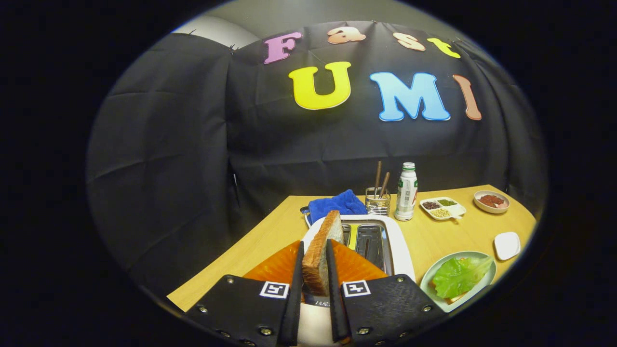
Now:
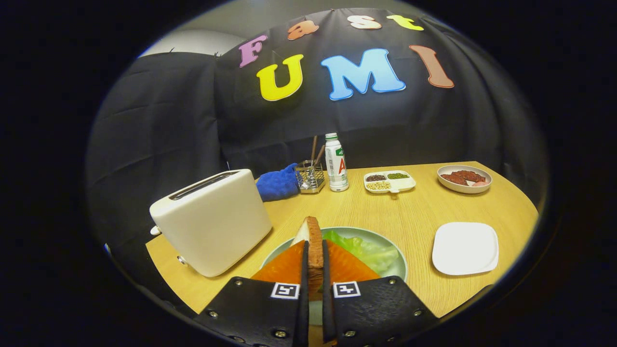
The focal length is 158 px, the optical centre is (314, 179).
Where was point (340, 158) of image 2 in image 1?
[415, 189]
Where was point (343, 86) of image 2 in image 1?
[394, 108]
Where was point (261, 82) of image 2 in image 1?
[294, 85]
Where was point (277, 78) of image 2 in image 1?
[317, 83]
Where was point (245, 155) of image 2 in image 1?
[263, 170]
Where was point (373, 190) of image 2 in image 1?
[439, 218]
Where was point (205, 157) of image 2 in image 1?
[209, 168]
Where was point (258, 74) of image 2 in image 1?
[291, 75]
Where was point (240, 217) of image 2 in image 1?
hidden
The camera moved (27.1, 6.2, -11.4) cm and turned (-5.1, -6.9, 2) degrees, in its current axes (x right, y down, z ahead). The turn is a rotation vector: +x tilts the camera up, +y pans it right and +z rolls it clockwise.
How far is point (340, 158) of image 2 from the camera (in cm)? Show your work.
In image 1: (415, 189)
Lens distortion: too large to triangulate
Depth ≈ 48.0 cm
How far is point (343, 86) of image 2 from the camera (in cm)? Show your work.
In image 1: (394, 108)
Lens distortion: too large to triangulate
Depth ≈ 58.9 cm
